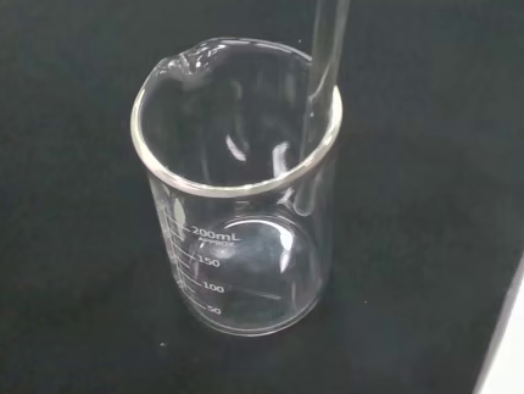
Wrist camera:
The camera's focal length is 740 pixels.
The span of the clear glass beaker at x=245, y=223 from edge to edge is 61 mm.
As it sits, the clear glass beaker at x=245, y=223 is 96 mm tall.
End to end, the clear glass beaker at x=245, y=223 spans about 111 mm.
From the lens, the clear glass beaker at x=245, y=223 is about 230 mm away.
